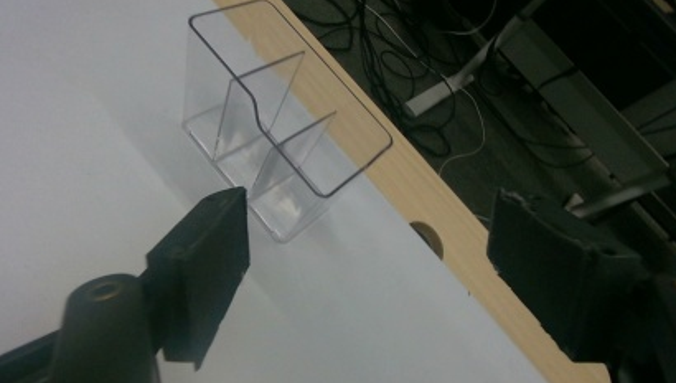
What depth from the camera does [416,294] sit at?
31.0cm

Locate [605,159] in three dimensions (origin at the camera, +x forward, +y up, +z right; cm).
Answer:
(141.3, 12.7, 106.1)

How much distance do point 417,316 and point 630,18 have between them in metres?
1.231

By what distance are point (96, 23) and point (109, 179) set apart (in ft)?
0.466

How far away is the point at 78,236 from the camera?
0.224 m

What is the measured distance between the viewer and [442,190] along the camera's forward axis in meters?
0.407

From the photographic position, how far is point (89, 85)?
0.267 m

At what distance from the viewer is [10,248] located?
208 millimetres

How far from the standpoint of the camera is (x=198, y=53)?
8.24 inches

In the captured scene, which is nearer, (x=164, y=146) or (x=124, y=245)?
(x=124, y=245)

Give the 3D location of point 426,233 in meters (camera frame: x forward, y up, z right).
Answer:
(0.369, -0.043, 0.091)

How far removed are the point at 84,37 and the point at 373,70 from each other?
1.292m

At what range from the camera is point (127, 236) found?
236 mm

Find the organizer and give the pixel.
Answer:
(276, 131)

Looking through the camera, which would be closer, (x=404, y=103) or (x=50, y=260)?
(x=50, y=260)

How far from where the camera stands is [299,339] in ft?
0.835

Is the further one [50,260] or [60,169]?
[60,169]

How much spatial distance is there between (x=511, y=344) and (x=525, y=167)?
148.5 cm
